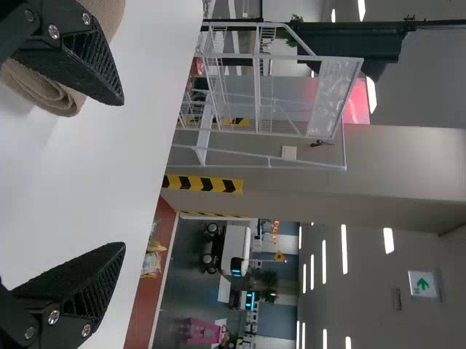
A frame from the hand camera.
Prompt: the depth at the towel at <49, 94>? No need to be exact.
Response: approximately 28 centimeters

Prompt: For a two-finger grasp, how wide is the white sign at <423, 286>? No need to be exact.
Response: approximately 23 centimeters

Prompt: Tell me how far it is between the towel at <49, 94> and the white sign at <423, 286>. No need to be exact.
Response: approximately 336 centimeters

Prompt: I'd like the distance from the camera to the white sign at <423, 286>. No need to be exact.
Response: approximately 272 centimeters

